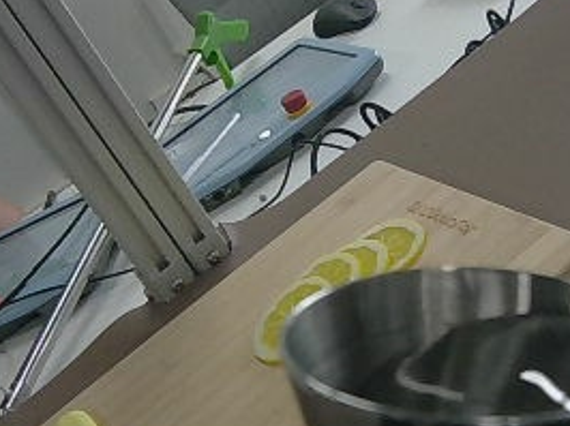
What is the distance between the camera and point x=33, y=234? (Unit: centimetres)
122.9 centimetres.
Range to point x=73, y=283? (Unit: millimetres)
1040 millimetres.
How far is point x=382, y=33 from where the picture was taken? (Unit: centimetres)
128.9 centimetres.
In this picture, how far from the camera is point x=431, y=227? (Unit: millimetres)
607 millimetres.
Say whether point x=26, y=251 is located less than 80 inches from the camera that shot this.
Yes.
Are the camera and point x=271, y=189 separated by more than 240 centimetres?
No.
